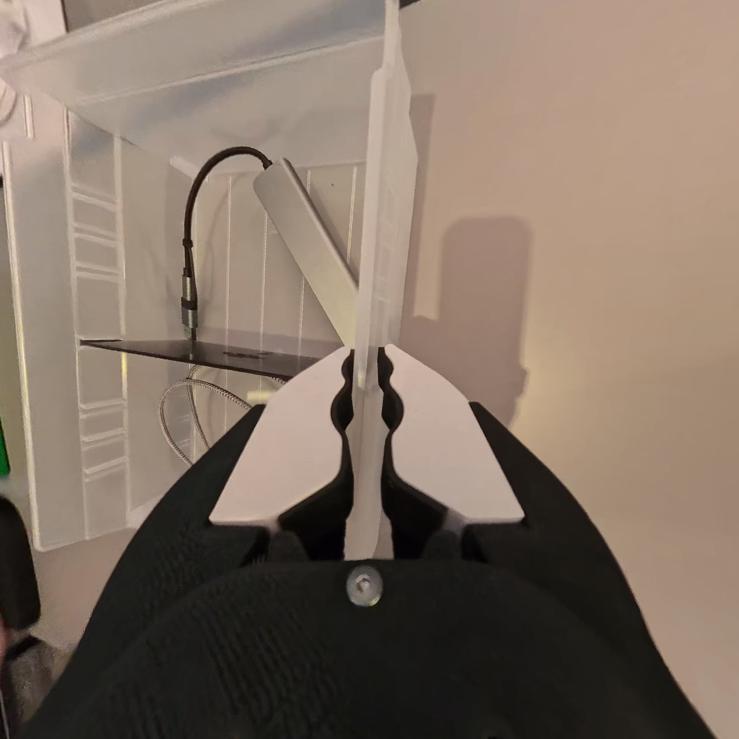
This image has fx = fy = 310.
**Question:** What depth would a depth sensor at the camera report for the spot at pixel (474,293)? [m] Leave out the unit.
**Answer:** 0.189

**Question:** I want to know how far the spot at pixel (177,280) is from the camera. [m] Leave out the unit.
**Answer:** 0.253

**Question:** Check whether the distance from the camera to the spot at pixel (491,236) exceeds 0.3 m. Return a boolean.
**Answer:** False

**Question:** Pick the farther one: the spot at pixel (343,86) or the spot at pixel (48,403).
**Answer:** spot at pixel (48,403)

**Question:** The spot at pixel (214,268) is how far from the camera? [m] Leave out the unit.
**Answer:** 0.251

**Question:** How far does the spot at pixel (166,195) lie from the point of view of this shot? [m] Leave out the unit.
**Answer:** 0.232

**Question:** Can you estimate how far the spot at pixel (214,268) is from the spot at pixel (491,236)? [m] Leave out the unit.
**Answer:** 0.209

